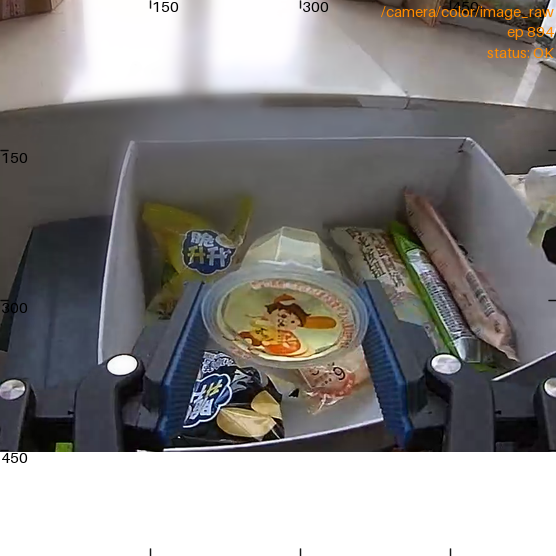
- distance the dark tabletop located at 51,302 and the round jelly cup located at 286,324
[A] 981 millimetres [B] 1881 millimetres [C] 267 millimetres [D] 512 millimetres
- C
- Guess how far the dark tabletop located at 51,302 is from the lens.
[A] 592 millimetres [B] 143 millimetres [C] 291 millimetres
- C
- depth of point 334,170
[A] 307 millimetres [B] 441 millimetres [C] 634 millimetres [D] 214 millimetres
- A
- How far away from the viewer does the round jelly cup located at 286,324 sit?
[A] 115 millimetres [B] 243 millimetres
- A
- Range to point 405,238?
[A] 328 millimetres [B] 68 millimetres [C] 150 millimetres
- A
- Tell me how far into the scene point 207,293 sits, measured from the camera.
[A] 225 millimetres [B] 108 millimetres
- B
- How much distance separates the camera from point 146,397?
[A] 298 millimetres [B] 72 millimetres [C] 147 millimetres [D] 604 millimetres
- B
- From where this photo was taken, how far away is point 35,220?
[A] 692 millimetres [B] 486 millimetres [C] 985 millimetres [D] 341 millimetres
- D
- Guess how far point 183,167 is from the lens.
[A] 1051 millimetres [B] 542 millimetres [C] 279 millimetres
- C
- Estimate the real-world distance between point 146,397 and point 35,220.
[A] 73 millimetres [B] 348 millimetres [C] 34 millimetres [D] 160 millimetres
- B
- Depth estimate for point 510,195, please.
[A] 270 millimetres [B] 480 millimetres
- A
